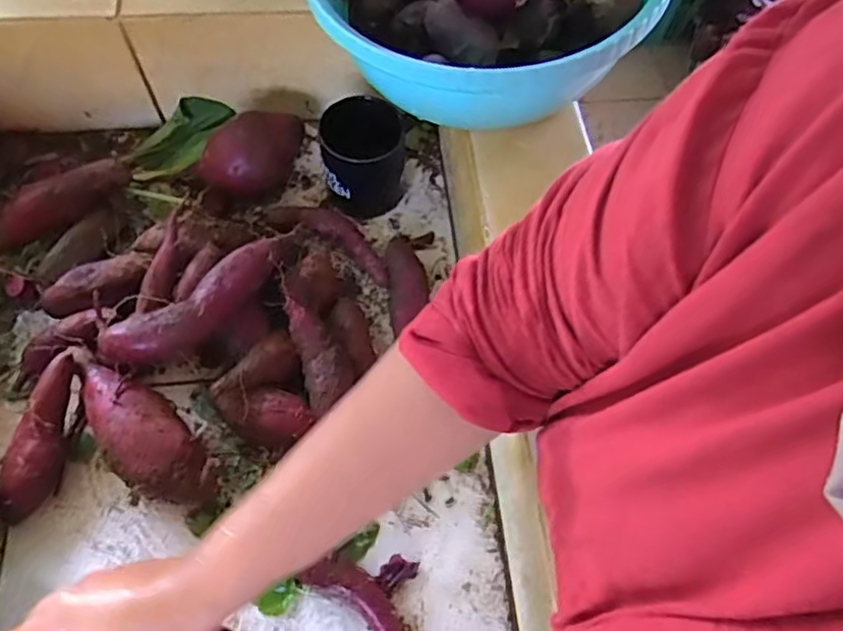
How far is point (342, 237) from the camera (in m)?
0.62
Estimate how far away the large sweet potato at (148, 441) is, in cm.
52.6
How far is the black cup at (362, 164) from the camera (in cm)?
64.5
